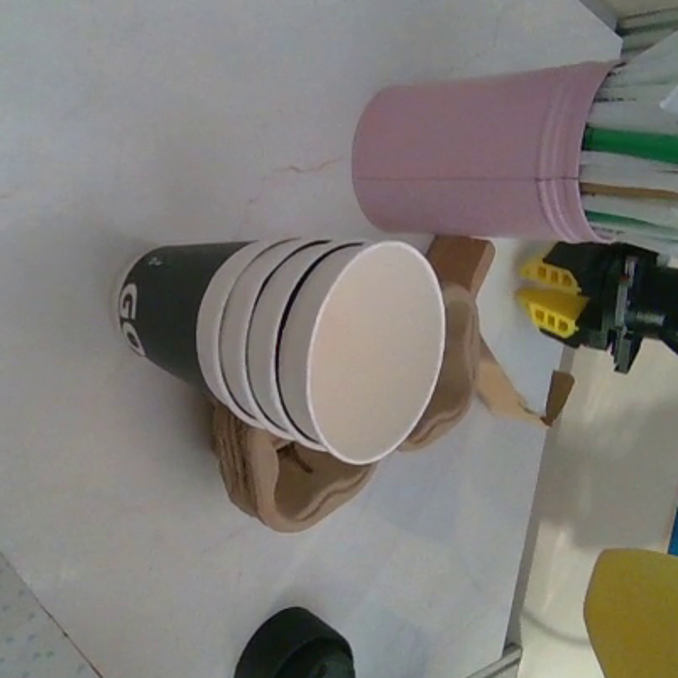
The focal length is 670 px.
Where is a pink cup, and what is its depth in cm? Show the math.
Pixel: (465, 156)
Endpoints: (477, 235), (483, 78)
Size in the image = sqrt((483 - 477)**2 + (235 - 78)**2) = 157 px
Physical size ~ 9.6 cm
Depth = focal length * physical size / size in the image = 670 * 9.6 / 157 = 41.0 cm
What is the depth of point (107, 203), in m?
0.347
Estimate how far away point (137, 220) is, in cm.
36.0
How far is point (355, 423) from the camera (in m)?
0.261
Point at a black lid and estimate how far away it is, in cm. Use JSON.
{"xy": [296, 667], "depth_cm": 45.7}
